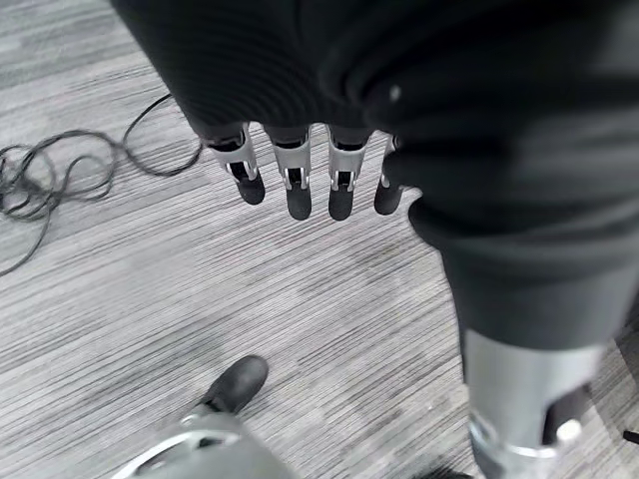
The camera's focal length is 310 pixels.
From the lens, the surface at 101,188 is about 55.6 cm away.
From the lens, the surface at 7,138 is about 54.0 cm away.
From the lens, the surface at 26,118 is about 55.3 cm away.
